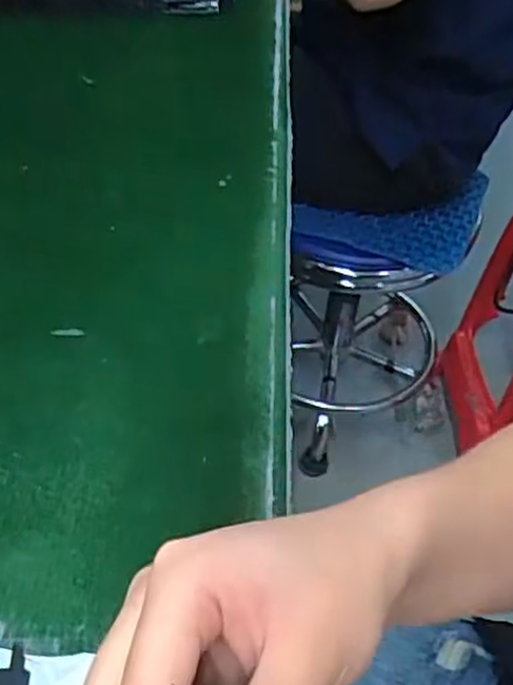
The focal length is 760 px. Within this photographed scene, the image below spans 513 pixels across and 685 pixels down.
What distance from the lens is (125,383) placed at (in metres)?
0.35

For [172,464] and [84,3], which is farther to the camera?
[84,3]

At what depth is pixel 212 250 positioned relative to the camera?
414mm

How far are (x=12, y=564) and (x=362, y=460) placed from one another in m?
0.98

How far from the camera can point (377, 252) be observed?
0.96 metres

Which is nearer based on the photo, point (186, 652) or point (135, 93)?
point (186, 652)

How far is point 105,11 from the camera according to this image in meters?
0.60

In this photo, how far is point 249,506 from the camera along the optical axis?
1.028ft

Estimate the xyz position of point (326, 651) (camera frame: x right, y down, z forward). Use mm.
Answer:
(19, 84, 202)

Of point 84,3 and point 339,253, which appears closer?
point 84,3

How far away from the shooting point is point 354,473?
1232 mm

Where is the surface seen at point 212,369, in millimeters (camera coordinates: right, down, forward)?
(-21, 13, 365)

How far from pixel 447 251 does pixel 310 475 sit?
441 mm

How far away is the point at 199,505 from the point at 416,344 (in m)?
1.11

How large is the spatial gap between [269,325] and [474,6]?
0.55m

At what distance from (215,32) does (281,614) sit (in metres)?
0.51

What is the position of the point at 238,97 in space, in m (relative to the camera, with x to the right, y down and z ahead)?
(-0.013, -0.166, 0.538)

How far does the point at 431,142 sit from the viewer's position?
2.940ft

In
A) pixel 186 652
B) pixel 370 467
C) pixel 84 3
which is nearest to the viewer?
pixel 186 652

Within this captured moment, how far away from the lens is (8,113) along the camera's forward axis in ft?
1.62

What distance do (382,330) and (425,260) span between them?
0.43 meters

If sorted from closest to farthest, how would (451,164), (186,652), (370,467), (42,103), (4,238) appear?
(186,652)
(4,238)
(42,103)
(451,164)
(370,467)

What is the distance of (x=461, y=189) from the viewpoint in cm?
98.0
